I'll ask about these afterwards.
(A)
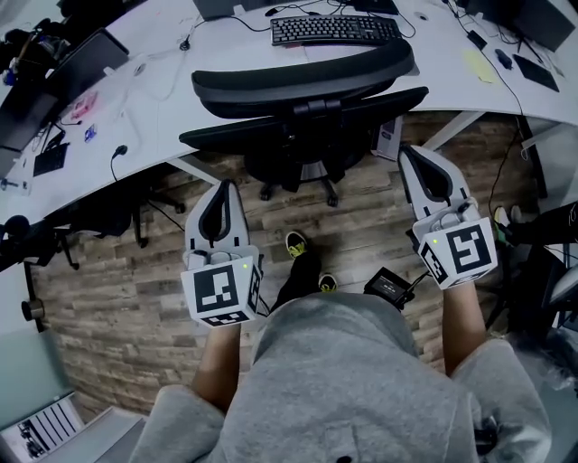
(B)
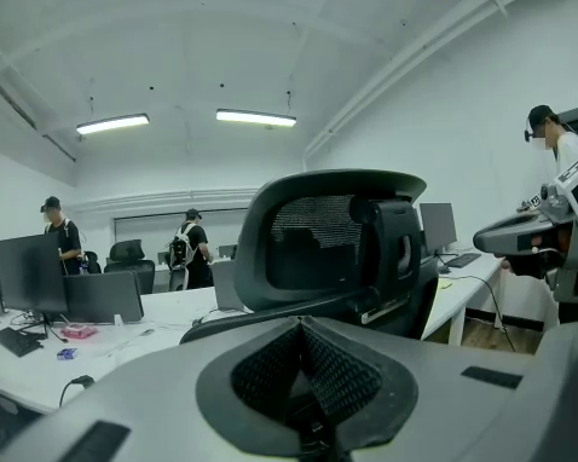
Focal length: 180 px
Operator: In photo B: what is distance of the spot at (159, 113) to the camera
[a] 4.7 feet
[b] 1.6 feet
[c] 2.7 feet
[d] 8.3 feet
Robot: d
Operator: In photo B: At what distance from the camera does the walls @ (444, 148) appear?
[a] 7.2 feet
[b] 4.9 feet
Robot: b
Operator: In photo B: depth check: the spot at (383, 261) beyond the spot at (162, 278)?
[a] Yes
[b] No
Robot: b
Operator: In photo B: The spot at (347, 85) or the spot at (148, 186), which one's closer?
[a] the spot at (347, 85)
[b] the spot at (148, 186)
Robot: a
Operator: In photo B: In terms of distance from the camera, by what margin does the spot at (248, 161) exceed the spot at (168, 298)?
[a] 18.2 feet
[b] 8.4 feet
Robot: b
